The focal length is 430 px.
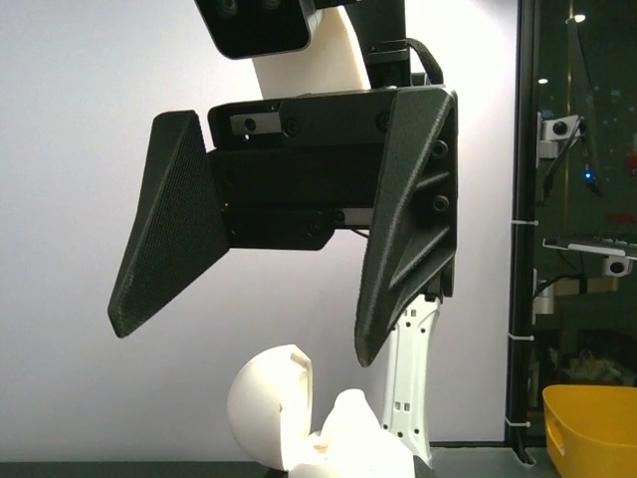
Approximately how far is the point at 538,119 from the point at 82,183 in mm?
814

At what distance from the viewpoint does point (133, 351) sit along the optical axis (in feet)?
2.660

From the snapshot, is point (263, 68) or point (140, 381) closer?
point (263, 68)

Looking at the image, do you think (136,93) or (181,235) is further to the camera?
(136,93)

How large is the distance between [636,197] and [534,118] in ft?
6.748

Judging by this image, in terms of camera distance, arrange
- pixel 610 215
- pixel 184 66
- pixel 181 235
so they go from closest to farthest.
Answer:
pixel 181 235
pixel 184 66
pixel 610 215

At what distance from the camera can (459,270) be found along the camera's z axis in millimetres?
768

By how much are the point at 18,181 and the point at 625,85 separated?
8.921 feet

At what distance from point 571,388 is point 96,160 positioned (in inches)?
36.80

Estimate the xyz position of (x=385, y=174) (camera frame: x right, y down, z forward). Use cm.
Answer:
(2.3, -2.1, 14.4)

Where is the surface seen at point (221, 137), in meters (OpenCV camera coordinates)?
(-0.046, -0.048, 0.210)

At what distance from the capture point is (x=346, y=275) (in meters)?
0.781

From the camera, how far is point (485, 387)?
77.6 cm

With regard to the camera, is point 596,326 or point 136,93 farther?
point 596,326

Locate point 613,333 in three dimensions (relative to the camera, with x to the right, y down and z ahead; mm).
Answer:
(1697, 541, 2349)

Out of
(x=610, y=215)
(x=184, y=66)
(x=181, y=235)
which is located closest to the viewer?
(x=181, y=235)

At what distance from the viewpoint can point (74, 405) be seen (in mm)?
821

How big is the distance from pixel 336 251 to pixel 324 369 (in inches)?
8.59

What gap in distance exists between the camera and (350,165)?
0.187m

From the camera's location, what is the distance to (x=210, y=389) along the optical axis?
0.805 m

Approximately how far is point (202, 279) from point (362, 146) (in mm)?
666

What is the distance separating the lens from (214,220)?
20.6 centimetres

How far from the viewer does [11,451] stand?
832 millimetres
